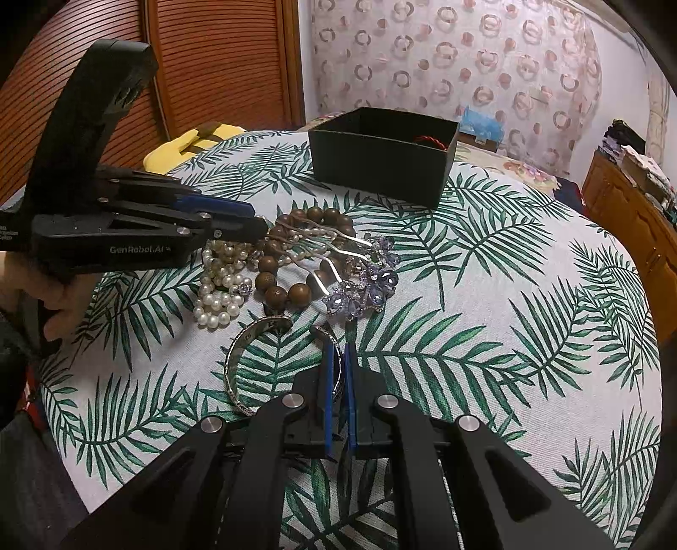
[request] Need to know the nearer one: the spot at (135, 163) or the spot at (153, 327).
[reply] spot at (153, 327)
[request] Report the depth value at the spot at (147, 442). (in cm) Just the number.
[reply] 9.6
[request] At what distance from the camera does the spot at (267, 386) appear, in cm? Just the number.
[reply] 12.3
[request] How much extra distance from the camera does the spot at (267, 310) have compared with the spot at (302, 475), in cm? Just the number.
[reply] 6.0
